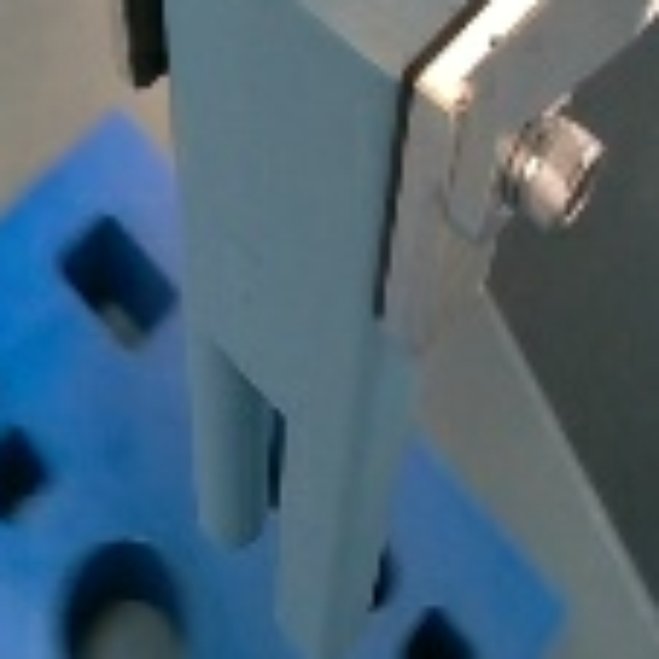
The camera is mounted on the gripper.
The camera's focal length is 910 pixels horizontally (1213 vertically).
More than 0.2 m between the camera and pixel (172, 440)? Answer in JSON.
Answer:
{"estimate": true}
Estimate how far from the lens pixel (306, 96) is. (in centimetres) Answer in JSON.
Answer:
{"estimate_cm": 12.7}
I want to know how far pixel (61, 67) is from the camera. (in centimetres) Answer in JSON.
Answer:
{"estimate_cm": 43.8}
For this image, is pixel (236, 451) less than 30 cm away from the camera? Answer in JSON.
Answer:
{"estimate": true}
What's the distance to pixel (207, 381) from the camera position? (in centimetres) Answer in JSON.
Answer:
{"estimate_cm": 20.1}
